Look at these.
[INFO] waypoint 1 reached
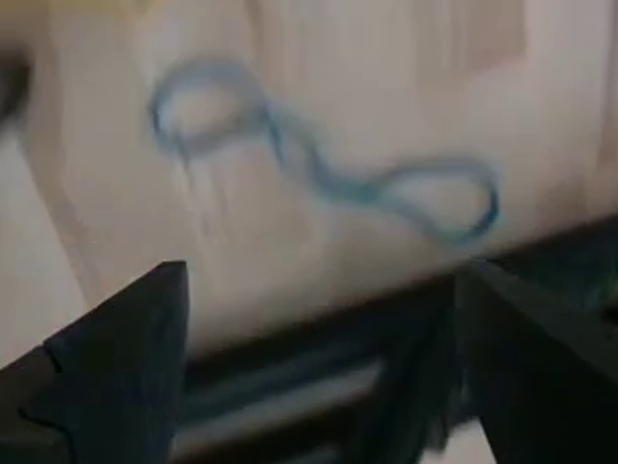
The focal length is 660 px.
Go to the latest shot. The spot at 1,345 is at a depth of 236mm.
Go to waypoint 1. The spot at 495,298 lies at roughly 94mm from the camera.
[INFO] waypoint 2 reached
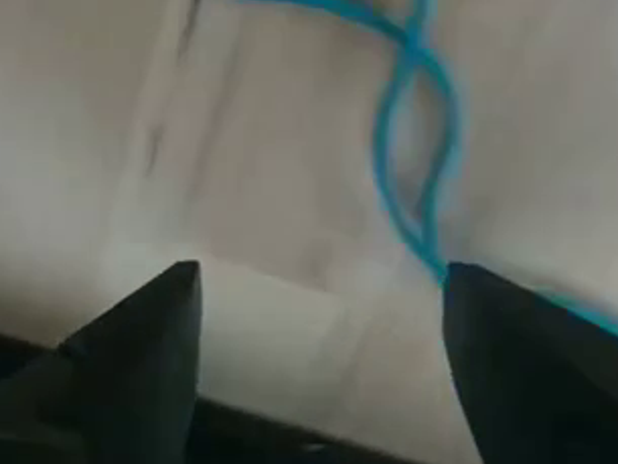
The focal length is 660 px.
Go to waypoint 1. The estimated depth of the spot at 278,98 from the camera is 220mm.
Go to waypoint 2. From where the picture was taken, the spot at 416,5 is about 94mm away.
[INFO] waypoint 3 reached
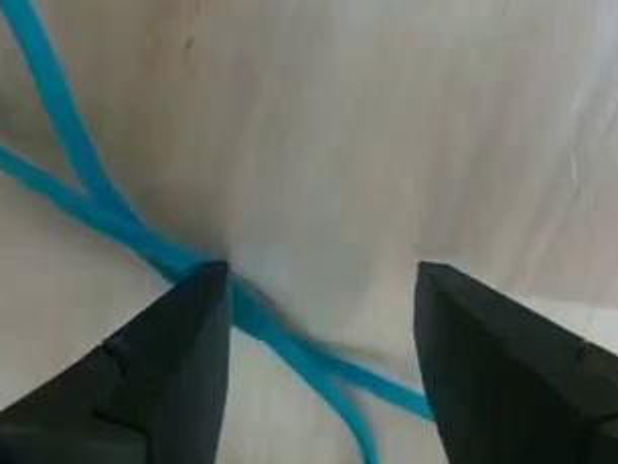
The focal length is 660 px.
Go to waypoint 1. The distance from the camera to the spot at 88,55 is 194mm.
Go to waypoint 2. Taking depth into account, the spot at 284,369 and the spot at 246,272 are 26mm apart.
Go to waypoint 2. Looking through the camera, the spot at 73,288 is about 129mm away.
